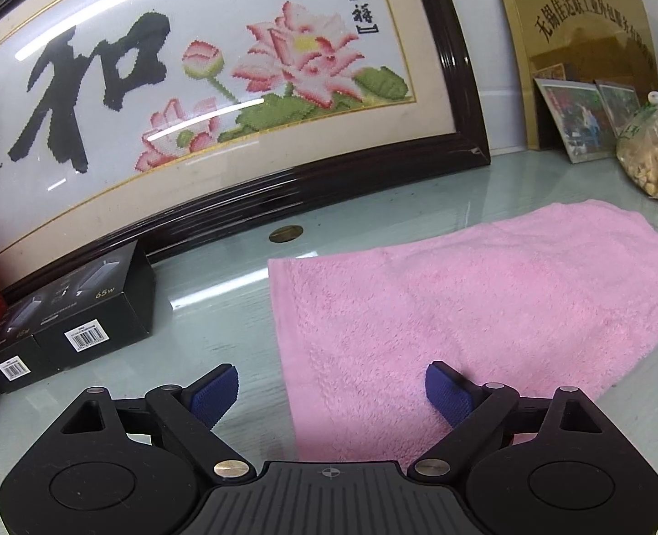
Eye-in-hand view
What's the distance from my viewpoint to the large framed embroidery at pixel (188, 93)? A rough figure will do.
Somewhere near 307 mm.
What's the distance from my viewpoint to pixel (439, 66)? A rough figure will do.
Somewhere near 350 mm.
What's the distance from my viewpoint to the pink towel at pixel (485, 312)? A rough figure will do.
Somewhere near 178 mm.
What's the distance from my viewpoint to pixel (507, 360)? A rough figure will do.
Somewhere near 147 mm.
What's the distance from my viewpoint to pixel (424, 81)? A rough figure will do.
Somewhere near 355 mm.
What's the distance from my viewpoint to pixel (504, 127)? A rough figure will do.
Somewhere near 465 mm.
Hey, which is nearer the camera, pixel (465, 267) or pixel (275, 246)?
Should be pixel (465, 267).
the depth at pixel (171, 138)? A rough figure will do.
Around 318 mm.
